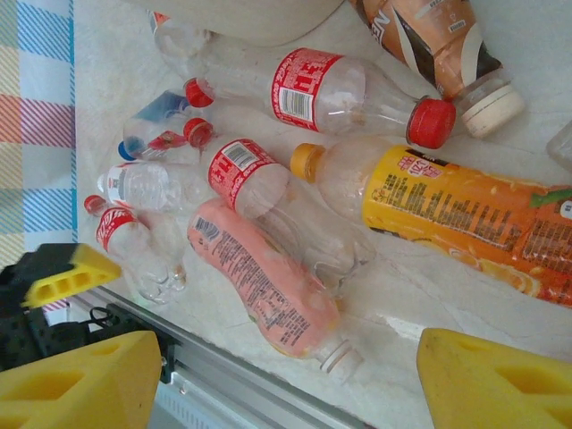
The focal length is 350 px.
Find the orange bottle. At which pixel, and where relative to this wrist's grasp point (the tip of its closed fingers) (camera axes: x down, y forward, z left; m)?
(465, 219), offset (-0.033, 0.099, -0.099)

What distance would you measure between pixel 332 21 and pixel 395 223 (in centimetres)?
19.5

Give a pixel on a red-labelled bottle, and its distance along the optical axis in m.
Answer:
(331, 89), 0.244 m

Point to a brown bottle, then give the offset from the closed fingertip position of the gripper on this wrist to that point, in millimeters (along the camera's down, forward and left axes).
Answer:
(429, 36), offset (-144, 118, -88)

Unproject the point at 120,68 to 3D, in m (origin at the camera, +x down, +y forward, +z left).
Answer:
(-0.235, 0.556, 0.258)

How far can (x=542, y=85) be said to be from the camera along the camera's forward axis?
0.695 feet

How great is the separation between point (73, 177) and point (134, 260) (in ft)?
1.26

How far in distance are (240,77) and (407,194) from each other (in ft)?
0.65

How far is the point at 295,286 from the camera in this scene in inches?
11.19

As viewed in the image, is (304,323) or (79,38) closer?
(304,323)

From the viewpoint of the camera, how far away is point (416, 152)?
227mm

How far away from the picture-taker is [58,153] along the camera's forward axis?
0.73 metres

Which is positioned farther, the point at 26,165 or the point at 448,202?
the point at 26,165

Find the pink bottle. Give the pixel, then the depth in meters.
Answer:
(268, 290), 0.290 meters

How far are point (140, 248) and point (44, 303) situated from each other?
0.25 metres

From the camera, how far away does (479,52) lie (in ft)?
0.69

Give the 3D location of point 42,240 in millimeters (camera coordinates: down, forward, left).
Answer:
(52, 721, 496)

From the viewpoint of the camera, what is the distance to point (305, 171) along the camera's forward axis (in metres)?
0.28

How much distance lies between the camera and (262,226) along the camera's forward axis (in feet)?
1.05

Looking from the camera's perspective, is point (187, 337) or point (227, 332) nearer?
point (227, 332)

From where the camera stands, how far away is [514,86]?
0.726ft
